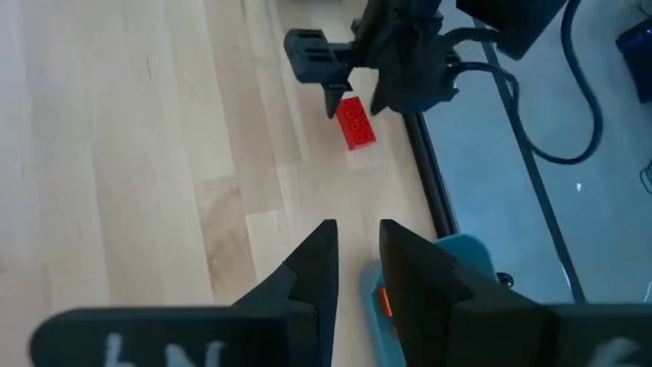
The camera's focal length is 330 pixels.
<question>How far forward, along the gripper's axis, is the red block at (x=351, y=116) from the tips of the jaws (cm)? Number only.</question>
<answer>33.4</answer>
